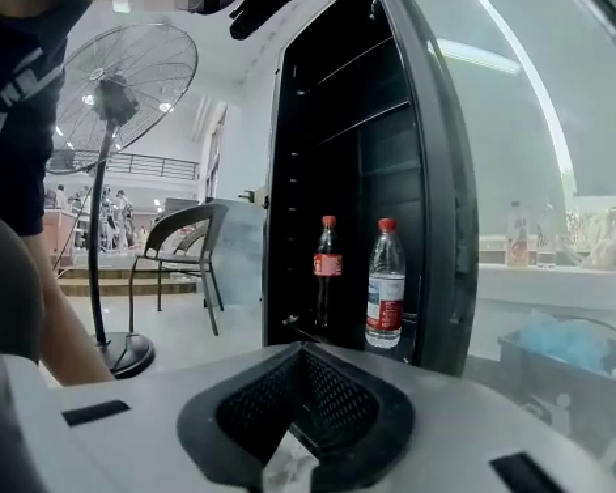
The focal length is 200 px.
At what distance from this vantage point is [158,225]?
768 millimetres

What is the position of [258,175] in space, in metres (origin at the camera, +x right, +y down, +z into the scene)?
(-0.530, -0.759, 2.006)

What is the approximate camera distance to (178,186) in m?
6.201

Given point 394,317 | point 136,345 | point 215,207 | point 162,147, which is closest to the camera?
point 394,317

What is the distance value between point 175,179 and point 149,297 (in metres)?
6.399

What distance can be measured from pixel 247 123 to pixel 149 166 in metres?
5.800

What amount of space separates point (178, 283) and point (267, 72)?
108.43 inches

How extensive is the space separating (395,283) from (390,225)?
10.3 cm

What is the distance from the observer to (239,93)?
2.596 m

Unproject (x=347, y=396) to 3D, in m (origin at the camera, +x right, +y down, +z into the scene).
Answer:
(0.018, 0.068, 0.075)

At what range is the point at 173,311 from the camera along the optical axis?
3.946ft

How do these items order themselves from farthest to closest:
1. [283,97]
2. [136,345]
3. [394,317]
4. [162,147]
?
[162,147], [136,345], [283,97], [394,317]

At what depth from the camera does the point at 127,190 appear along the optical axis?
5.141 meters

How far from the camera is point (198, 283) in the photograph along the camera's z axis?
6.054 feet

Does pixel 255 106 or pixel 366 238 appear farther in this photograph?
pixel 255 106

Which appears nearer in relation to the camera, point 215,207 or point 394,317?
point 394,317

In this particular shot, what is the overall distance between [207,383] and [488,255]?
3.369 feet

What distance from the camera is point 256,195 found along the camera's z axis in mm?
1878

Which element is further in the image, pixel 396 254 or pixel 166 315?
pixel 166 315

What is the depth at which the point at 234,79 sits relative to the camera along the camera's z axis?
8.069 feet

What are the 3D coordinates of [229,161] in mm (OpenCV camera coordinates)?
(-1321, -1443, 3046)

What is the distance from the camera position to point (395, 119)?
0.502 meters
